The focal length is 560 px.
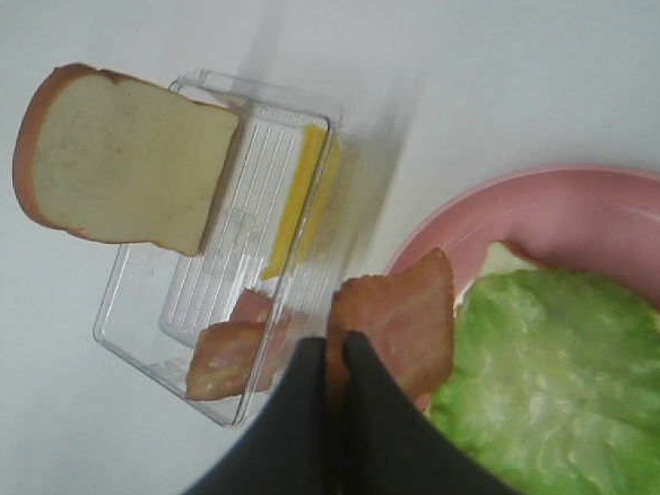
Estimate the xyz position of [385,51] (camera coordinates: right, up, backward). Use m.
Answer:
(0.034, 0.121, -0.346)

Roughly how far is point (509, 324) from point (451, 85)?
0.143 meters

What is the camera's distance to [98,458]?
0.434 metres

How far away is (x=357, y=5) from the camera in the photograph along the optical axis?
0.357 metres

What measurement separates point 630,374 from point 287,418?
0.682 feet

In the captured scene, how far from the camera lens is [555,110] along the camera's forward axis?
0.971ft

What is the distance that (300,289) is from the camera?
355 mm

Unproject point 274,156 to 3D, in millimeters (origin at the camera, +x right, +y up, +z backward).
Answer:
(-37, 60, -373)

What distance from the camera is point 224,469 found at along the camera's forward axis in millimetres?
73

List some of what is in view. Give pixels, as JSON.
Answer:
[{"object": "bacon strip", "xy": [400, 324]}]

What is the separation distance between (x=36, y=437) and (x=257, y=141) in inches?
12.27

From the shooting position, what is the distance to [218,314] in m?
0.386

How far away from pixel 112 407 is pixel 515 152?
340 millimetres

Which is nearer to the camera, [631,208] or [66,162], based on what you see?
[631,208]

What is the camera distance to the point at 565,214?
283 mm

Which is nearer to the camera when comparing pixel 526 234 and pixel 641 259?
pixel 641 259

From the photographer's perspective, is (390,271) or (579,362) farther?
(390,271)

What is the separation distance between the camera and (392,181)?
0.332 m
